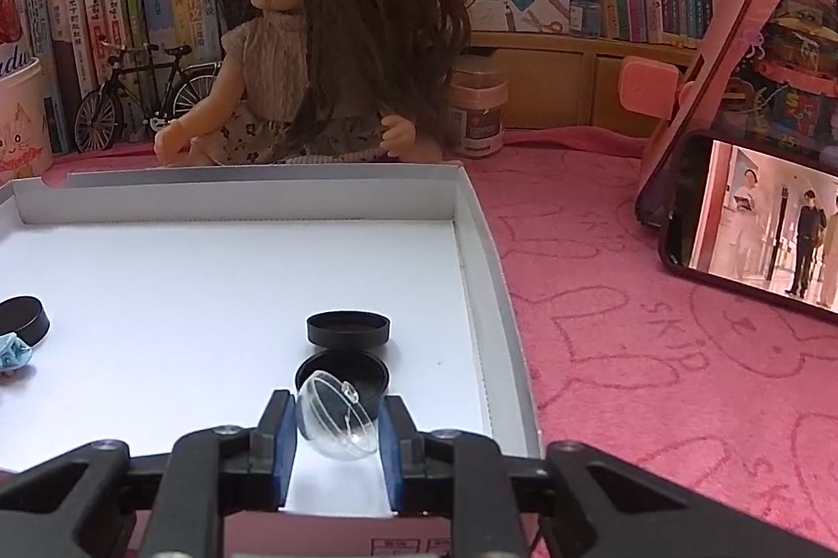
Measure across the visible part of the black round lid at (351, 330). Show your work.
Real span ≈ 3.2 cm
Edge pixels: (307, 330), (388, 330)
Span in the image = 388 - 307 = 81 px
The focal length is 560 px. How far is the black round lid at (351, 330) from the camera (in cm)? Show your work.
Distance = focal length * real span / span in the image = 560 * 3.2 / 81 = 22.1 cm
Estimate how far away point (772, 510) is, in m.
0.138
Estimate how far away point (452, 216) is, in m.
0.321
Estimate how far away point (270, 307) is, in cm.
25.7
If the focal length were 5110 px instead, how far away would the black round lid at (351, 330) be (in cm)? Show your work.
Distance = focal length * real span / span in the image = 5110 * 3.2 / 81 = 201.9 cm
